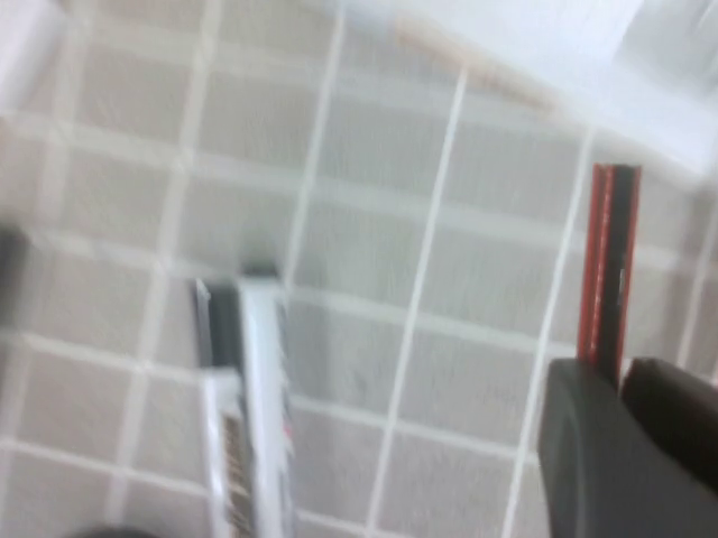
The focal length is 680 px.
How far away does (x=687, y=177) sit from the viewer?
240mm

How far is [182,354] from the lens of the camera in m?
0.274

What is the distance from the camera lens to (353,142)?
0.261 meters

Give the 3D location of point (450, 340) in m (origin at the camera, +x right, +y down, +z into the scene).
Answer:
(0.039, 0.025, 0.261)

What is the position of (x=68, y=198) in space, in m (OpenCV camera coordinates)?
(-0.113, -0.031, 0.275)

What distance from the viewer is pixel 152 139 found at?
10.65 inches

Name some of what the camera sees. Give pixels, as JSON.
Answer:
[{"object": "pen", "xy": [606, 263]}]

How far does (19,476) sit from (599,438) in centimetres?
25.8

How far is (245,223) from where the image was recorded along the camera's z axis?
267mm

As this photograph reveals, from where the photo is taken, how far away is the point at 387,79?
10.19 inches

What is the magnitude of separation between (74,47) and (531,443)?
0.236 m

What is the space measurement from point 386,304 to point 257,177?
71 millimetres

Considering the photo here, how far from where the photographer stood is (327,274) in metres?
0.262

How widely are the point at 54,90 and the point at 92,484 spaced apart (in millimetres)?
160

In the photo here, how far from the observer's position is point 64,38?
27.4 centimetres
